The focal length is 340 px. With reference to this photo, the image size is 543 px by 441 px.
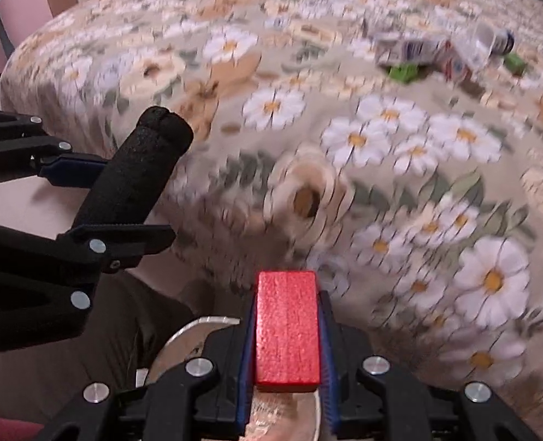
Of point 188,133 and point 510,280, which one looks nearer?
point 188,133

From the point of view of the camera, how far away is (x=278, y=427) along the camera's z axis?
1.954 ft

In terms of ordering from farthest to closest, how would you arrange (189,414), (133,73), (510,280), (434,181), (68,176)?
(133,73), (434,181), (510,280), (68,176), (189,414)

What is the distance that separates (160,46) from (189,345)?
0.469m

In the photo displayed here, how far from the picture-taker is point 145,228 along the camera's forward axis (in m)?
0.148

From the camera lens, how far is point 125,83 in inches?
15.63

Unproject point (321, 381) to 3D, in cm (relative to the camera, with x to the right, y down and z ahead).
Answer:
(1.4, 4.7, 8.8)

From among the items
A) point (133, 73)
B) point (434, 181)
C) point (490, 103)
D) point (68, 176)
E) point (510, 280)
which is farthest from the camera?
point (133, 73)

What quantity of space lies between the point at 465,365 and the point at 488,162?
193 mm

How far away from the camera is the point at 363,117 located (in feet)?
1.044

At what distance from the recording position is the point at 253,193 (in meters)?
0.325

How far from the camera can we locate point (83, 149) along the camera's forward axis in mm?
503

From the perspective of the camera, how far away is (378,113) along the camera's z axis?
0.323 meters

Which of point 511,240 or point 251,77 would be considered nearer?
point 511,240

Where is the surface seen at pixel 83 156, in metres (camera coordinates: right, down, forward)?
(-0.099, -0.034, 0.156)

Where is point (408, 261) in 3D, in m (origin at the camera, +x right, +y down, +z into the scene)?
(0.115, 0.035, 0.266)

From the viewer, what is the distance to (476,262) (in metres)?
0.237

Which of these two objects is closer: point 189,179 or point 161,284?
point 189,179

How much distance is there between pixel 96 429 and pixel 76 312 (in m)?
0.052

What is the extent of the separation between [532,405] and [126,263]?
1.212 feet

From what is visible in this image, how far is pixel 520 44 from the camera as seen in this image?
1.652 feet

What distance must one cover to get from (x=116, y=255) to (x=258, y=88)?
11.22 inches

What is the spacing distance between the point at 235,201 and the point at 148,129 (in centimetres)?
18.0
